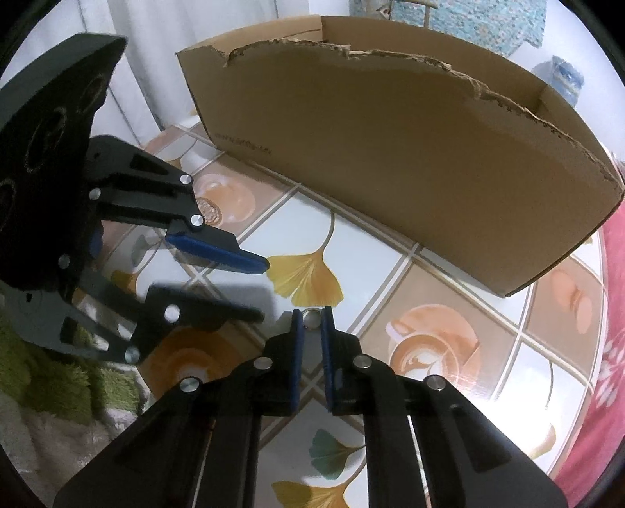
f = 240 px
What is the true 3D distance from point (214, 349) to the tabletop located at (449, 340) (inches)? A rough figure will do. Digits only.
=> 5
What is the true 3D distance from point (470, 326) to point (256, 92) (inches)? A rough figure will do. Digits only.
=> 8
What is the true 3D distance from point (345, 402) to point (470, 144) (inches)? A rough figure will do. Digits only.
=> 4
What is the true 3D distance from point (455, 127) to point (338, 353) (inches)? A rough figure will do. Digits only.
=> 4
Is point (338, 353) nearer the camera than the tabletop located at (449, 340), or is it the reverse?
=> point (338, 353)
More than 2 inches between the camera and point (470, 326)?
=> Yes.
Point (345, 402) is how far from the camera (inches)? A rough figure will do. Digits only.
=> 3
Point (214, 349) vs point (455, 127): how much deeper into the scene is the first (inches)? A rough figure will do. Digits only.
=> 2
